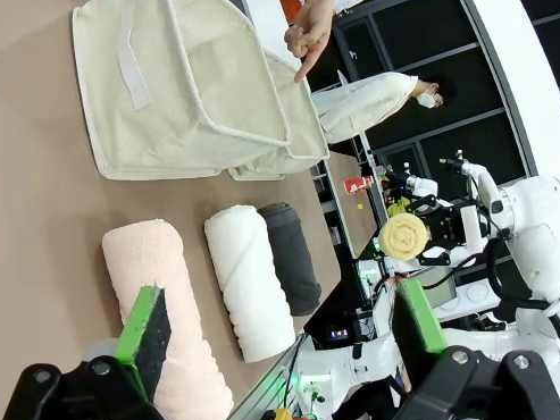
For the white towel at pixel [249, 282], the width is 77 millimetres.
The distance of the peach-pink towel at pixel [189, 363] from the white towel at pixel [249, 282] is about 197 millimetres.
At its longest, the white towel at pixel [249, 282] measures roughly 209 millimetres.
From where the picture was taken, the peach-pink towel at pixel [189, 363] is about 338 millimetres away.
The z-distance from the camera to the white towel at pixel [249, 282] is 528 millimetres.
